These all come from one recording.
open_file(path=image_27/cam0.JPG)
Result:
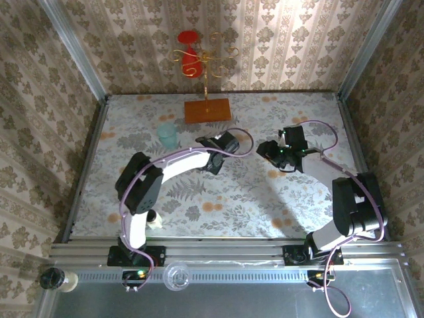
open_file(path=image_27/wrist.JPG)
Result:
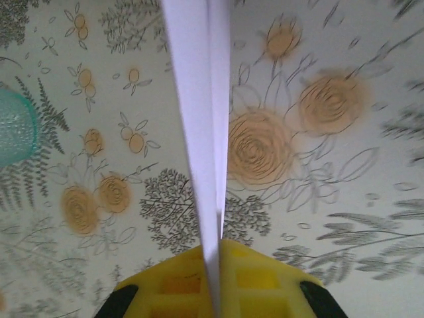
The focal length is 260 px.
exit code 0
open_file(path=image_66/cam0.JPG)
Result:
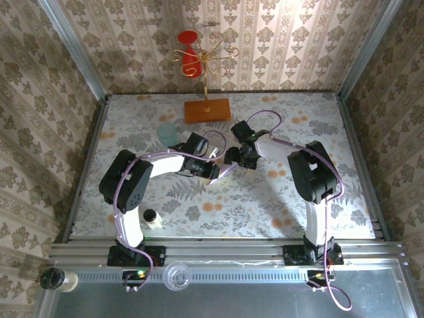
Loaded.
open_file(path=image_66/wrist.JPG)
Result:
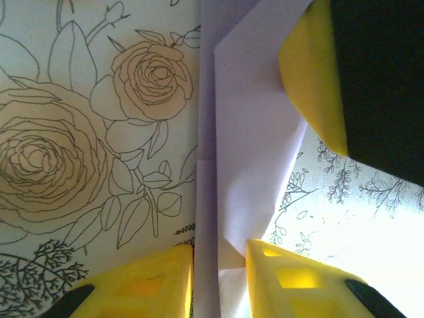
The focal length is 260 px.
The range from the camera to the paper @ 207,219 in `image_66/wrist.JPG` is 96 millimetres.
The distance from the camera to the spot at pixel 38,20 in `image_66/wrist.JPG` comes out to 71 millimetres.
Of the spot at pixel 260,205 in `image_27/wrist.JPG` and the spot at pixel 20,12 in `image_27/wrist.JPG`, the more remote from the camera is the spot at pixel 20,12 in `image_27/wrist.JPG`.
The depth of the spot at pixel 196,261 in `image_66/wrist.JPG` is 96 millimetres.
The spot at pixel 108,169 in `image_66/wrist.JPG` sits 81 millimetres from the camera.
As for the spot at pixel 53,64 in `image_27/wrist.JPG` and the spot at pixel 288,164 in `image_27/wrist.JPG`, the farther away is the spot at pixel 53,64 in `image_27/wrist.JPG`.
